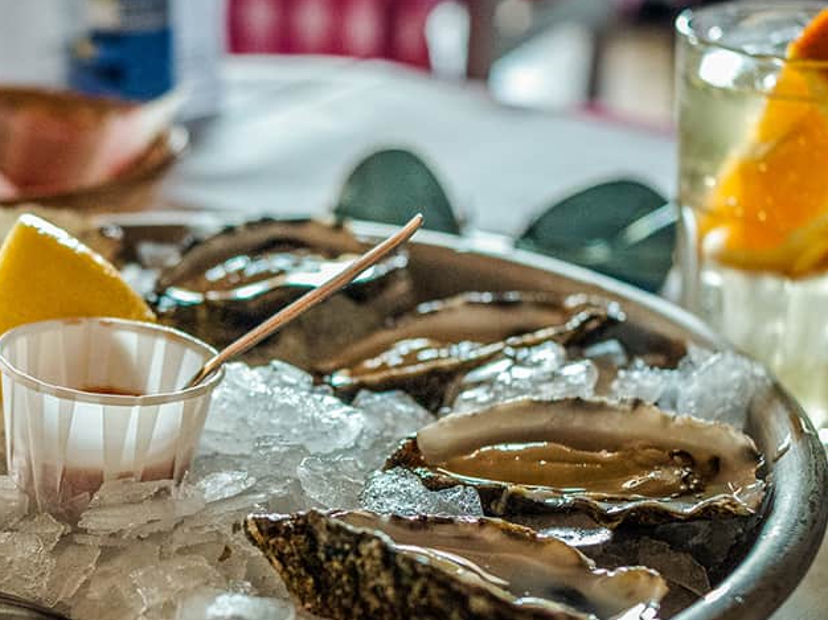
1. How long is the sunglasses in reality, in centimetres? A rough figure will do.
13
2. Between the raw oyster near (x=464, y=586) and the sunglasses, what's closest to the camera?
raw oyster
